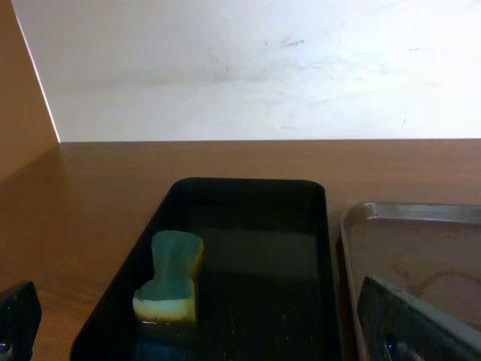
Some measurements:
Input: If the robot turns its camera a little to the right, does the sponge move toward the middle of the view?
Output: no
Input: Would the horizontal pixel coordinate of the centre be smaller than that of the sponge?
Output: no
